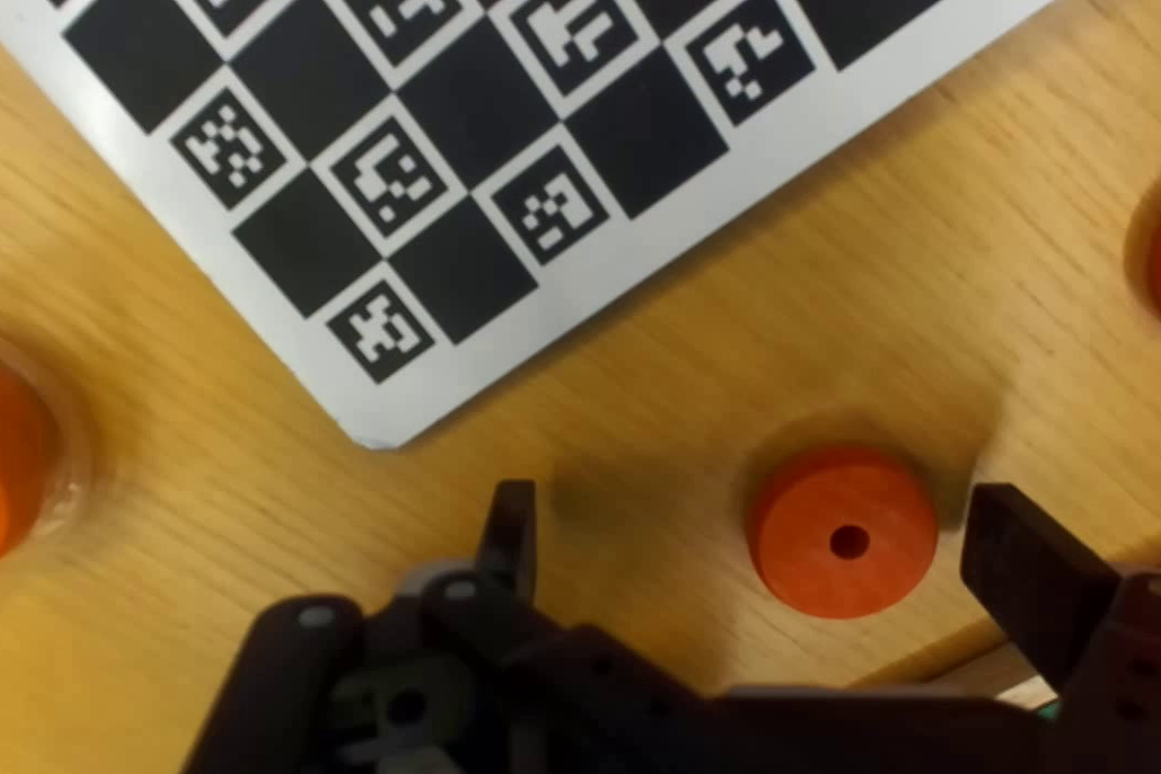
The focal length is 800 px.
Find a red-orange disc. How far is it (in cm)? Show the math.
Position in the image: (846, 571)
Edges: (746, 538), (938, 525)
Apparent span = √((938 - 746)² + (538 - 525)²) = 192 px
Actual span ≈ 3.8 cm
Distance = focal length · actual span / apparent span = 800 · 3.8 / 192 = 15.8 cm
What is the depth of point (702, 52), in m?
0.127
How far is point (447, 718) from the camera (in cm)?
11.5
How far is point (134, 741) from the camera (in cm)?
19.6
